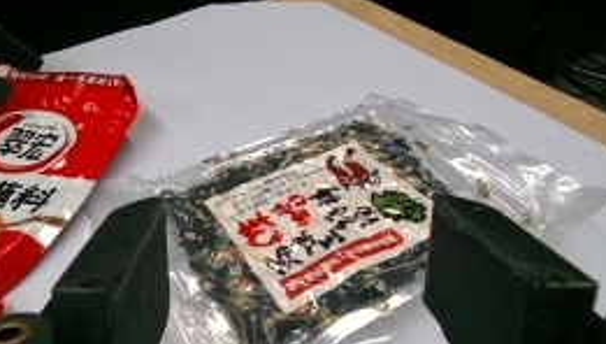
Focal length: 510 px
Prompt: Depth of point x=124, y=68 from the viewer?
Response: Roughly 46.9 centimetres.

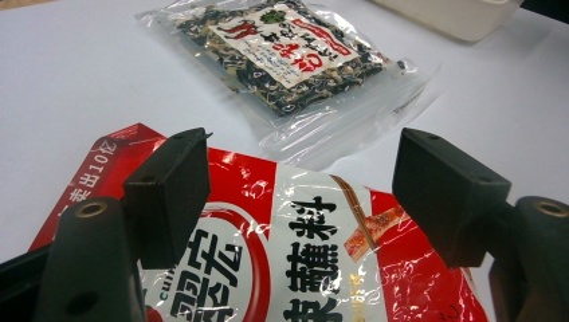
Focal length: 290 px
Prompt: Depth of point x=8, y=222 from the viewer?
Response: Roughly 15.5 centimetres.

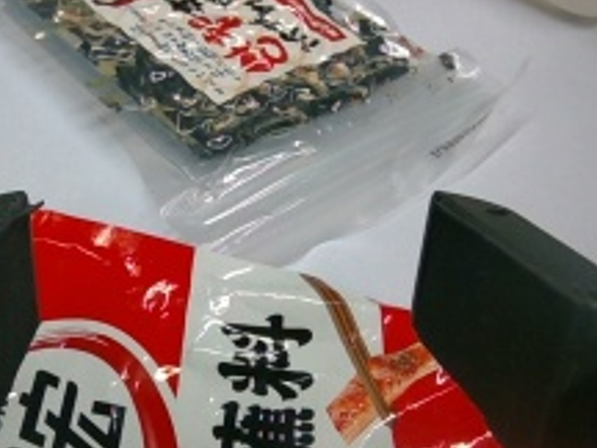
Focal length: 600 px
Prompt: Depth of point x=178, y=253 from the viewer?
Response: Roughly 18.6 centimetres.

